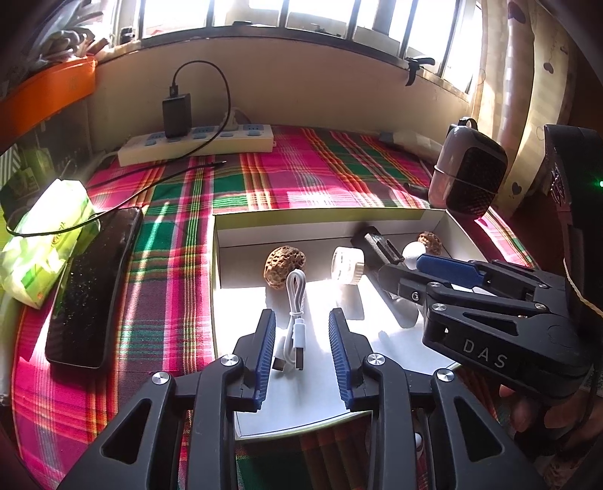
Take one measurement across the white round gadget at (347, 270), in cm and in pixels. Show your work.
Actual size ≈ 2.6 cm
Edge pixels: (346, 283), (349, 247)
Apparent size = √((349 - 346)² + (283 - 247)²) = 36 px
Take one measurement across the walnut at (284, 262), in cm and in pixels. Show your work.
Actual size ≈ 3.1 cm
Edge pixels: (265, 280), (299, 250)
Apparent size = √((299 - 265)² + (280 - 250)²) = 45 px
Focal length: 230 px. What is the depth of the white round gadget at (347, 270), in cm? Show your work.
Depth = focal length × actual size / apparent size = 230 × 2.6 / 36 = 16.6 cm
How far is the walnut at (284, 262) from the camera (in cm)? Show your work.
Depth = focal length × actual size / apparent size = 230 × 3.1 / 45 = 15.8 cm
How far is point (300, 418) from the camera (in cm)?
10.9
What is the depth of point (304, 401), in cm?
11.6
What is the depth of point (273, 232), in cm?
18.7
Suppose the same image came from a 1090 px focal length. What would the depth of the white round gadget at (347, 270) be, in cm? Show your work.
Depth = focal length × actual size / apparent size = 1090 × 2.6 / 36 = 78.7 cm
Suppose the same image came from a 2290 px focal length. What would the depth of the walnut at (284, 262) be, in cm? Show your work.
Depth = focal length × actual size / apparent size = 2290 × 3.1 / 45 = 157.8 cm
